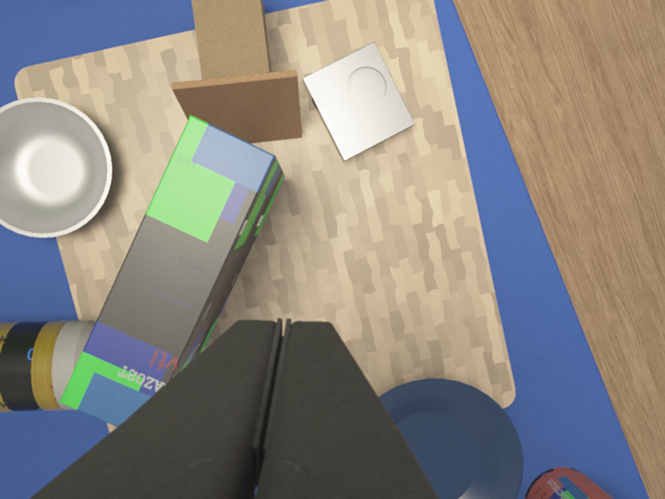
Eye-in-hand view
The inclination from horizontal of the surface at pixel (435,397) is 27 degrees.
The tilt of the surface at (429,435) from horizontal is 0 degrees.
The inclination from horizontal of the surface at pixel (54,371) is 7 degrees.
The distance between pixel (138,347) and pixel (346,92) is 26.7 cm.
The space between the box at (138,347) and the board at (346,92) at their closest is 4.7 cm.
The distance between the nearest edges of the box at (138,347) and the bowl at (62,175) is 6.9 cm.
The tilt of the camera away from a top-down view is 5 degrees.
